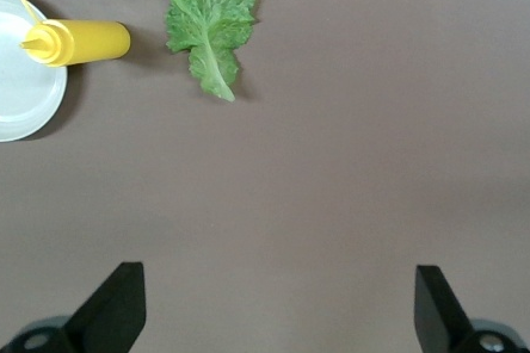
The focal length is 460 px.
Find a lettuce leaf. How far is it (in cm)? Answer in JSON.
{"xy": [210, 26], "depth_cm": 56.5}
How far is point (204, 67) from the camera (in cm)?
57.3
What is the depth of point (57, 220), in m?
0.638
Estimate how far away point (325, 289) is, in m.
0.637
